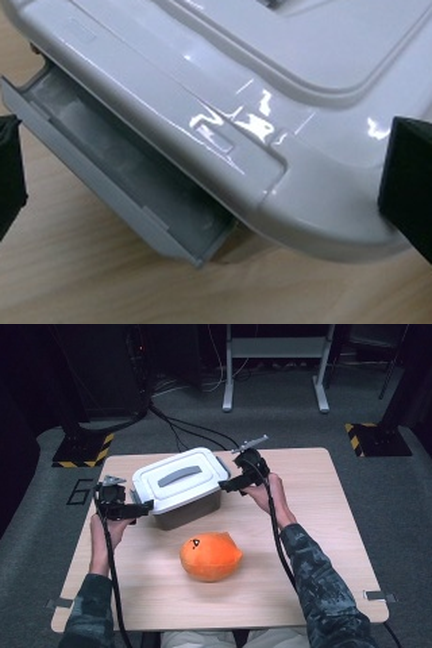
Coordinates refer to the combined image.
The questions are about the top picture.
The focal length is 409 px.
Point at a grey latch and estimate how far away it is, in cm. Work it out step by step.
Pixel: (124, 171)
Opposite edges: (24, 85), (217, 252)
Size in the image = sqrt((217 - 24)^2 + (252 - 85)^2) = 255 px
Actual size: about 8.6 cm
Depth = focal length * actual size / size in the image = 409 * 8.6 / 255 = 13.8 cm
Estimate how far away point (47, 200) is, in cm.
23.2
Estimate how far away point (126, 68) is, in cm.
11.9
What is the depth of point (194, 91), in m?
0.12
